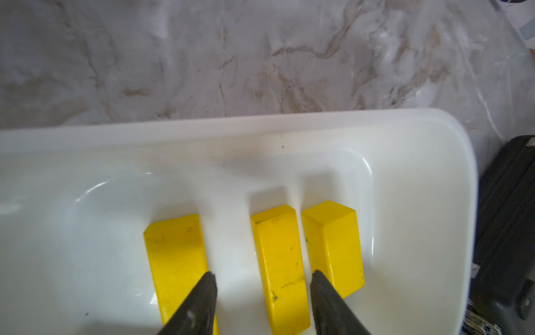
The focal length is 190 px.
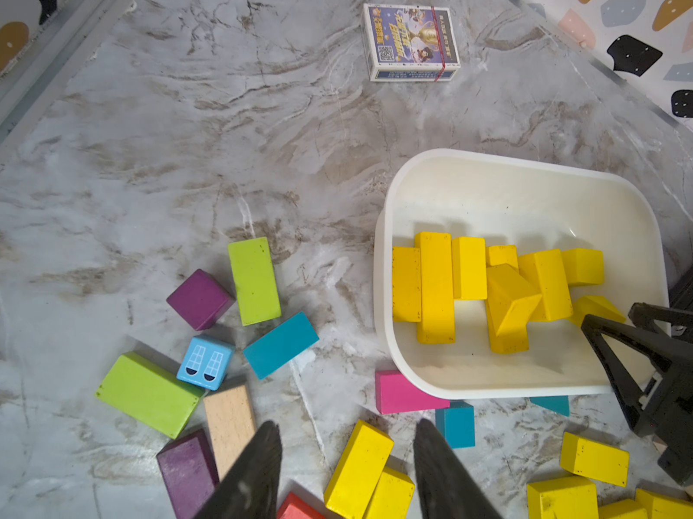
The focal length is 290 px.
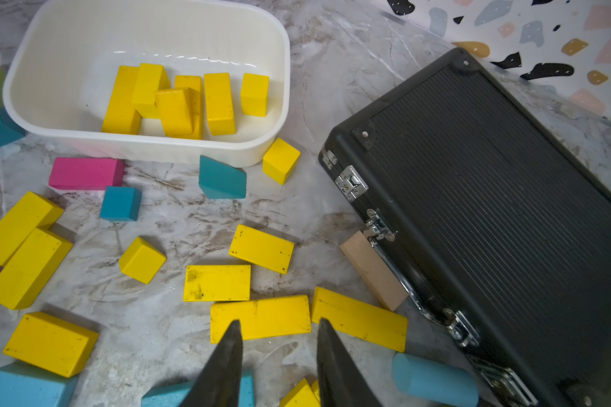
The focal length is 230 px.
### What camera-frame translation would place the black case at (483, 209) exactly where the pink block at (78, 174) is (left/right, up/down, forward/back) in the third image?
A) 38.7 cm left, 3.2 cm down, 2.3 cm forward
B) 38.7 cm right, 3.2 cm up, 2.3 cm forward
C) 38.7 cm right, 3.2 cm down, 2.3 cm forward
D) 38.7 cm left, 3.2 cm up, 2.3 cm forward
D)

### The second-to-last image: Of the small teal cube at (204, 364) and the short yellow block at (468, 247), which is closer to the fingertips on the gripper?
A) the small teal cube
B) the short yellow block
A)

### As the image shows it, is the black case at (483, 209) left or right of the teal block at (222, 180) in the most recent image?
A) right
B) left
A)

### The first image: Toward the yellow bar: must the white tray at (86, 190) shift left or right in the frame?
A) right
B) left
A)

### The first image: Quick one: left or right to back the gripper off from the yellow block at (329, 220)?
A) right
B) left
B)

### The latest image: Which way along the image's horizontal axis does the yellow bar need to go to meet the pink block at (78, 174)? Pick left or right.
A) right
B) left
B)

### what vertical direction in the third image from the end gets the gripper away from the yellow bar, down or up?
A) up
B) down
B)

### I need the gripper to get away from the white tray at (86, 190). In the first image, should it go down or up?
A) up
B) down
B)

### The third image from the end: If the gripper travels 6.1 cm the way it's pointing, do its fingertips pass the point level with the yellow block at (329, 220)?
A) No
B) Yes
B)

